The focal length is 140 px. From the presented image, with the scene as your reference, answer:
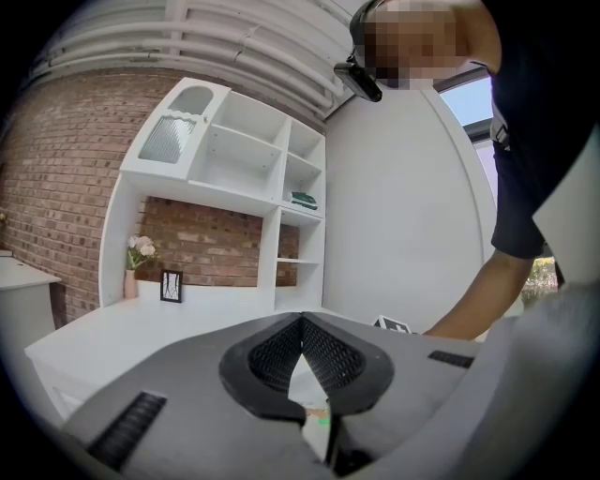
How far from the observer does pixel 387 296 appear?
75.3 cm

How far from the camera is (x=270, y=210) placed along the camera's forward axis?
739 mm

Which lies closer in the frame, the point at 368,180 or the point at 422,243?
the point at 422,243

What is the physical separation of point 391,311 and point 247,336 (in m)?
0.944

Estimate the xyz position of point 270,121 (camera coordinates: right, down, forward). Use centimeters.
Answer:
(-21.5, -81.5, 79.2)

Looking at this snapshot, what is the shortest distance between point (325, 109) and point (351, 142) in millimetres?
514

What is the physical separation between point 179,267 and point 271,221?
1.899 ft

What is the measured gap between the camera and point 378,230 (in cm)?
86.9

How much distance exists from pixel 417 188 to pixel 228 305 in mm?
1270

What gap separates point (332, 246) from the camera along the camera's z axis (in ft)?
3.895

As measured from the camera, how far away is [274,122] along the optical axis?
0.799 metres

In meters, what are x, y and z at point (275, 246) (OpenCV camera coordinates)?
(-0.124, 0.030, 0.647)

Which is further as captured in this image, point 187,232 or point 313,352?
point 187,232

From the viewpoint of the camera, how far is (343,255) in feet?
3.535

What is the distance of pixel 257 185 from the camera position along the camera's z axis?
2.810ft

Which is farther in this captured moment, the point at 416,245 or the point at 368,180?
the point at 368,180

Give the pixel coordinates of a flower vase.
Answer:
(131,284)

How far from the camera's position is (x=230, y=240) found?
0.806m
